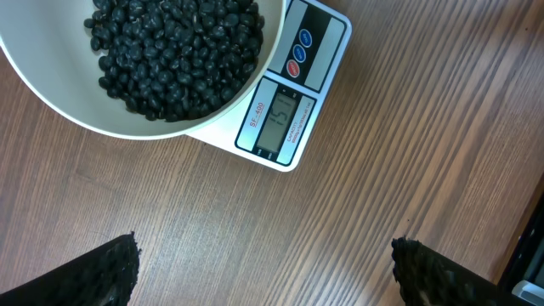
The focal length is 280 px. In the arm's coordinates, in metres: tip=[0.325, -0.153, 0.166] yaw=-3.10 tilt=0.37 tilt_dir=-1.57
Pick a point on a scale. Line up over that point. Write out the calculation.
Scale: at (263, 131)
Going straight down, the gripper lands at: (268, 171)
Error right in the image: about -0.004 m
Error up in the image: about 0.040 m
Image right, in the arm's axes = (cos(yaw), sin(yaw)) = (cos(-3.10), sin(-3.10)) = (-0.999, -0.042)
Image up, in the arm's axes = (-sin(yaw), cos(yaw)) = (0.042, -0.999)
Move = error right * image right + error up * image up = -0.004 * (-0.999, -0.042) + 0.040 * (0.042, -0.999) = (0.006, -0.040) m
New position = tip + move = (0.325, -0.153) + (0.006, -0.040) = (0.331, -0.193) m
Length of the move = sqrt(0.006^2 + (-0.040)^2) = 0.040 m
Lined up before moving (within 0.02 m)? 0.040 >= 0.02, so no
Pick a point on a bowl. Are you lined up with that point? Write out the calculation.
Bowl: at (44, 34)
Going straight down, the gripper lands at: (268, 171)
Error right in the image: about -0.150 m
Error up in the image: about 0.103 m
Image right, in the arm's axes = (cos(yaw), sin(yaw)) = (cos(-3.10), sin(-3.10)) = (-0.999, -0.042)
Image up, in the arm's axes = (-sin(yaw), cos(yaw)) = (0.042, -0.999)
Move = error right * image right + error up * image up = -0.150 * (-0.999, -0.042) + 0.103 * (0.042, -0.999) = (0.154, -0.097) m
New position = tip + move = (0.325, -0.153) + (0.154, -0.097) = (0.479, -0.250) m
Length of the move = sqrt(0.154^2 + (-0.097)^2) = 0.182 m
Lined up (within 0.02 m)? 0.182 >= 0.02, so no
